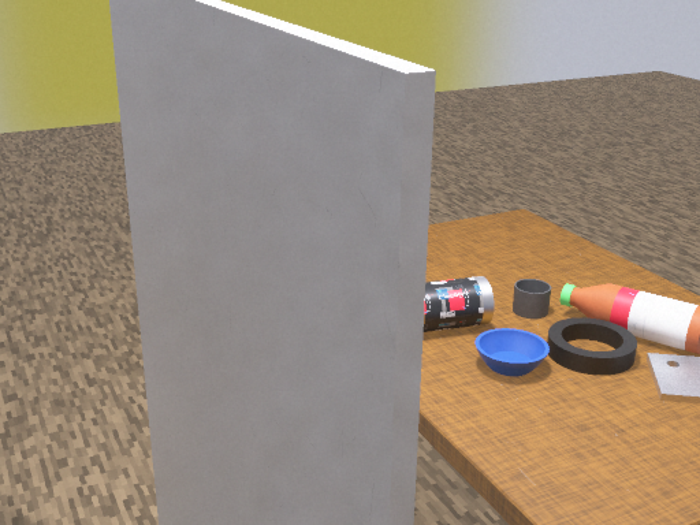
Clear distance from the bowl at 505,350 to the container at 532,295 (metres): 0.094
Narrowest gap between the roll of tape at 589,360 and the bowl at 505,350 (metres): 0.014
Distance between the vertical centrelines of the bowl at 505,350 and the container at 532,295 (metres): 0.163
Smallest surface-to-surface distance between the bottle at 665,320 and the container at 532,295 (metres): 0.014
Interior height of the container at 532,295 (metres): 0.036
